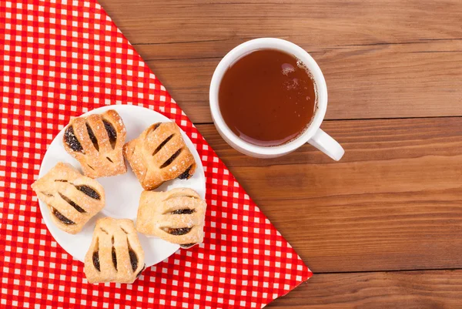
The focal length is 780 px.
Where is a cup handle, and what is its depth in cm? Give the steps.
Position in the image: (327, 145)
Edge pixels: (314, 135), (343, 156)
Apparent size = √((343 − 314)² + (156 − 135)²) = 36 px
True size ≈ 3.2 cm
Depth = focal length × true size / apparent size = 780 × 3.2 / 36 = 69.3 cm
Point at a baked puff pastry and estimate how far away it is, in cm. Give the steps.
Position in the image: (69, 196)
Edge pixels: (45, 174), (91, 217)
Apparent size = √((91 − 45)² + (217 − 174)²) = 63 px
True size ≈ 5.9 cm
Depth = focal length × true size / apparent size = 780 × 5.9 / 63 = 73.0 cm
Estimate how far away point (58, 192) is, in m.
0.736
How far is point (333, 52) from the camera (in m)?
0.799
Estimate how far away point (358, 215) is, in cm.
80.7
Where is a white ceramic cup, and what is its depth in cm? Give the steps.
Position in the image: (314, 124)
Edge pixels: (225, 56), (337, 159)
Apparent size = √((337 − 225)² + (159 − 56)²) = 152 px
True size ≈ 13.8 cm
Depth = focal length × true size / apparent size = 780 × 13.8 / 152 = 70.8 cm
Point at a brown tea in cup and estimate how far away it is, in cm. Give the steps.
Position in the image: (267, 98)
Edge pixels: (219, 95), (316, 100)
Apparent size = √((316 − 219)² + (100 − 95)²) = 97 px
True size ≈ 8.9 cm
Depth = focal length × true size / apparent size = 780 × 8.9 / 97 = 71.6 cm
